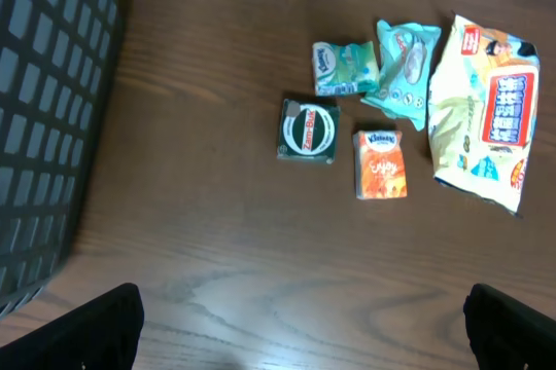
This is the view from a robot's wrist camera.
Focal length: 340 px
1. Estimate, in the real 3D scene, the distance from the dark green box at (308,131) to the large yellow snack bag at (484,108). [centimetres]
In the real scene, the dark green box at (308,131) and the large yellow snack bag at (484,108) are separated by 20.6 centimetres, point to point.
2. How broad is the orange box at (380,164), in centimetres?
The physical width of the orange box at (380,164) comes out to 5.3 centimetres.
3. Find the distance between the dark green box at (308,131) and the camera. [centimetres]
The z-distance from the camera to the dark green box at (308,131) is 36.4 centimetres.
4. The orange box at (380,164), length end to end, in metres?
The physical length of the orange box at (380,164) comes to roughly 0.075 metres.
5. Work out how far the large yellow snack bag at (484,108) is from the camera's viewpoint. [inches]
Looking through the camera, the large yellow snack bag at (484,108) is about 15.0 inches away.
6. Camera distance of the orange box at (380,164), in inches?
The orange box at (380,164) is at a depth of 14.1 inches.
